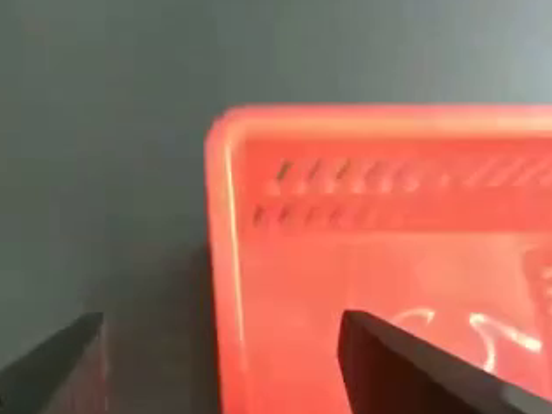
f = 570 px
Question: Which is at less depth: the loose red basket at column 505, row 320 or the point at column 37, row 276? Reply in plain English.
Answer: I'd say the point at column 37, row 276.

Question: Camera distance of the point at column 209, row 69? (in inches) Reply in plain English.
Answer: Roughly 7.2 in from the viewpoint.

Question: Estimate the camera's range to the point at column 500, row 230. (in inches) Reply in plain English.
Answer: It's about 7.2 in away.

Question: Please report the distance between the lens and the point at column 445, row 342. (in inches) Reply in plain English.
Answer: That's 6.9 in.

